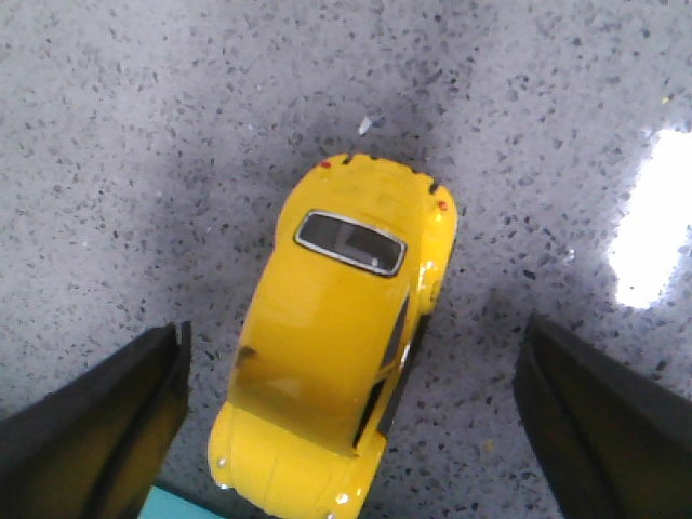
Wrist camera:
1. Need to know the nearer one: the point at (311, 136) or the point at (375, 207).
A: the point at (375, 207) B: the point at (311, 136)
A
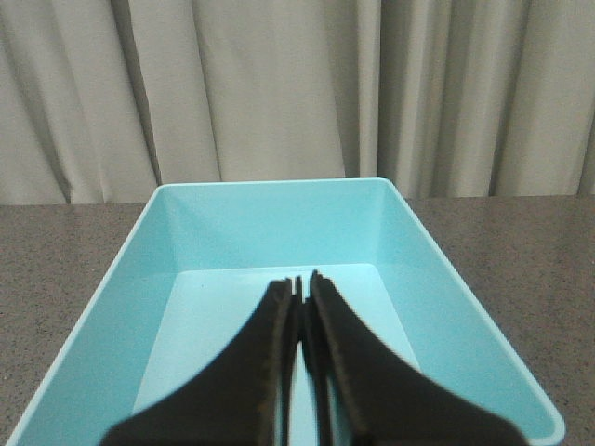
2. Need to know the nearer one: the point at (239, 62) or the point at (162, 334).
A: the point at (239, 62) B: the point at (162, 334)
B
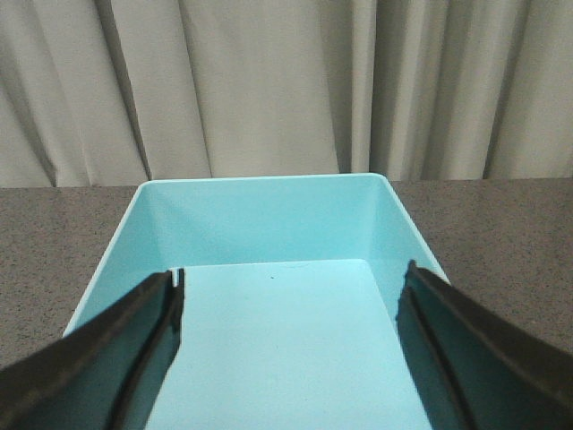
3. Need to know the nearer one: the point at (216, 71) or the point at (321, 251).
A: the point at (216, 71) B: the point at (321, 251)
B
